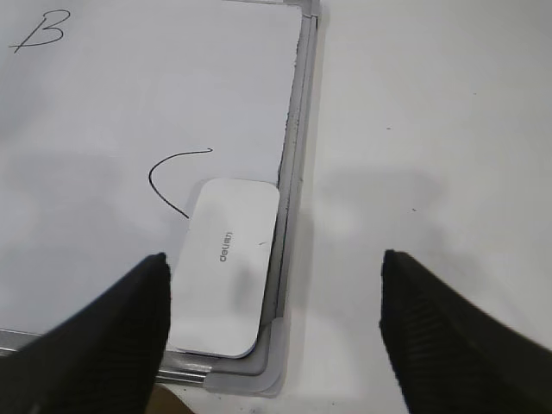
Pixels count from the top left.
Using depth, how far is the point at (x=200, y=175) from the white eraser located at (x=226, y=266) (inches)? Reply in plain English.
The distance is about 4.4 in.

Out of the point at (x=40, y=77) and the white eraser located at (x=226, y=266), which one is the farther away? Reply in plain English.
The point at (x=40, y=77), it's more distant.

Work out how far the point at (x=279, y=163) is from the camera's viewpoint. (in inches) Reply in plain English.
Somewhere near 14.8 in.

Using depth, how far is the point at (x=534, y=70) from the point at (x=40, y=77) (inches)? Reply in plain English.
Roughly 20.3 in.

